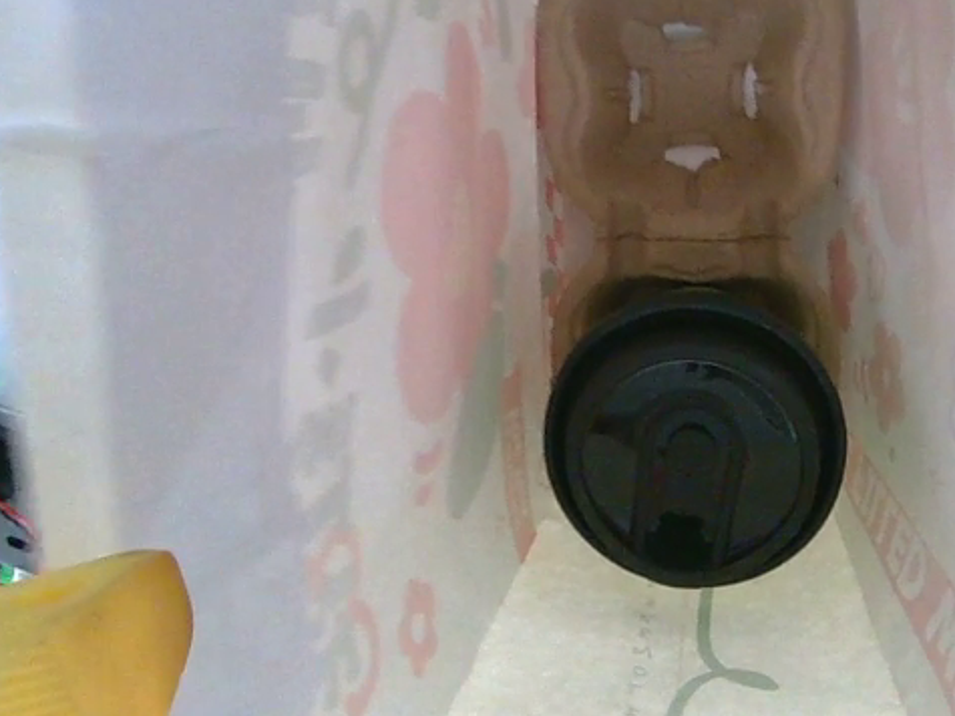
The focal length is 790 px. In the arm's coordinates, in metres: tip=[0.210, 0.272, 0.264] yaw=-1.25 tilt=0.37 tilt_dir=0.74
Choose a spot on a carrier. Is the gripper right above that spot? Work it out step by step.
Carrier: at (694, 69)
Going straight down, the gripper lands at: (646, 360)
Offset right in the image: about 0.012 m
Offset up in the image: about 0.094 m
Image right, in the arm's axes = (cos(yaw), sin(yaw)) = (cos(-1.25), sin(-1.25)) = (0.315, -0.949)
Image up, in the arm's axes = (-sin(yaw), cos(yaw)) = (0.949, 0.315)
Move = offset right * image right + offset up * image up = 0.012 * (0.315, -0.949) + 0.094 * (0.949, 0.315) = (0.093, 0.018) m
New position = tip + move = (0.210, 0.272) + (0.093, 0.018) = (0.303, 0.290) m
Length of the move = sqrt(0.093^2 + 0.018^2) = 0.095 m
Lined up (within 0.02 m)? 0.095 >= 0.02, so no
